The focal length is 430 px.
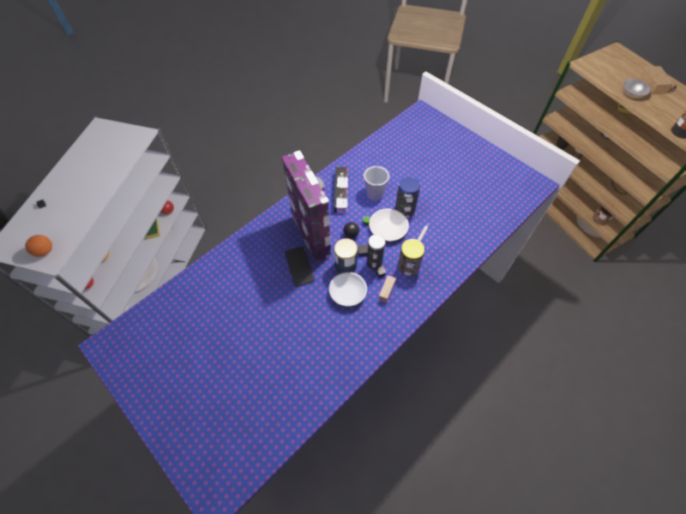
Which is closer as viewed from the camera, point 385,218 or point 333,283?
point 333,283

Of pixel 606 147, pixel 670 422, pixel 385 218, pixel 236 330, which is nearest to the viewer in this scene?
pixel 236 330

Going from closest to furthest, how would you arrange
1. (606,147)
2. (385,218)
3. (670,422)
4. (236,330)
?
(236,330) → (385,218) → (670,422) → (606,147)

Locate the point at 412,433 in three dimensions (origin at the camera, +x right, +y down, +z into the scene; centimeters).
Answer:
(30.2, 77.0, 187.6)

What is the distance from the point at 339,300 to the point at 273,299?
0.212m

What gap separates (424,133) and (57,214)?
1445mm

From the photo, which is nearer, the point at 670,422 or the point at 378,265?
the point at 378,265

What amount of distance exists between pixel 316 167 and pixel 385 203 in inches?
48.45

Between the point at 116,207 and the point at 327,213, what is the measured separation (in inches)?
41.82

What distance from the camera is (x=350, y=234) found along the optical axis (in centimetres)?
144.0

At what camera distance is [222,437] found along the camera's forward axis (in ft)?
3.769

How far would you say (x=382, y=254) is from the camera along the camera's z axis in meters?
1.339

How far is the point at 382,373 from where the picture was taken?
2012 millimetres

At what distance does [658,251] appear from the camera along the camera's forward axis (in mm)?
2355

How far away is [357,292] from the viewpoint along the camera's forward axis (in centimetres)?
136.7

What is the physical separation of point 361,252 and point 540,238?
1434mm

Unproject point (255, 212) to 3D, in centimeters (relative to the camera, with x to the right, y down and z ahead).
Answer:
(-51.4, -26.3, 251.0)

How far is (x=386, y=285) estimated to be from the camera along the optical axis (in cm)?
134.7

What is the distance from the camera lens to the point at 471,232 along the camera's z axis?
58.66 inches

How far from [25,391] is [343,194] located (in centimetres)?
174.9

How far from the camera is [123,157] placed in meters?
1.744

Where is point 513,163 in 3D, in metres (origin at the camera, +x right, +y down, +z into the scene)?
(0.657, -0.363, 1.658)
